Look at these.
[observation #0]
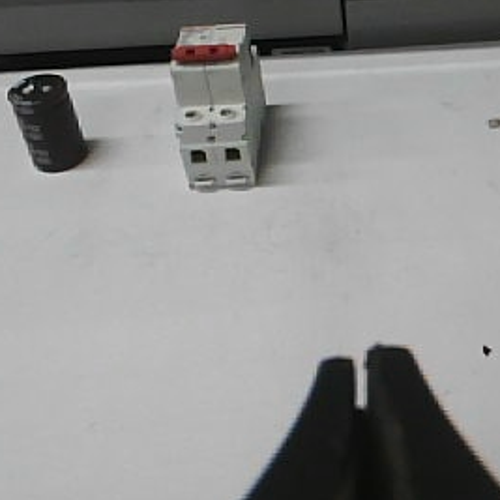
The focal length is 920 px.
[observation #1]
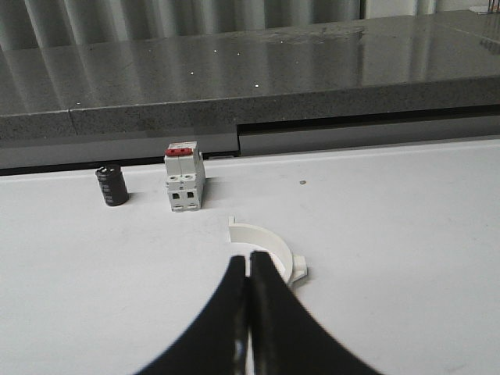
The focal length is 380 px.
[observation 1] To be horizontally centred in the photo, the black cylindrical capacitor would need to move right.
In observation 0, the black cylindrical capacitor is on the left.
